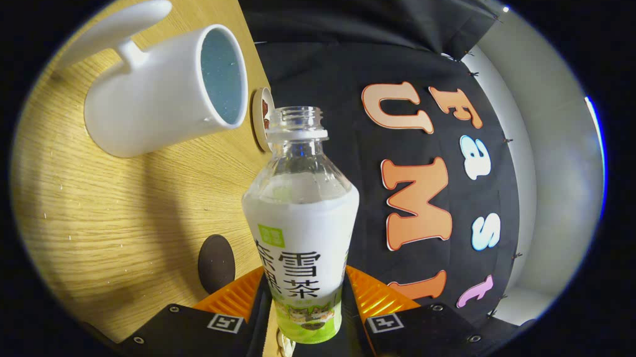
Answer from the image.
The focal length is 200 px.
As for the small round pale disc at x=260, y=115 and the spot at pixel x=364, y=293, the farther away is the small round pale disc at x=260, y=115.
Measured in 3D, the distance from the spot at pixel x=454, y=90 to the small round pale disc at x=260, y=115 is 1.055 meters.
The photo places the spot at pixel x=360, y=118 at a depth of 0.734 meters.
The actual distance between the spot at pixel x=470, y=140 and the spot at pixel x=460, y=87 is close to 0.425 meters.
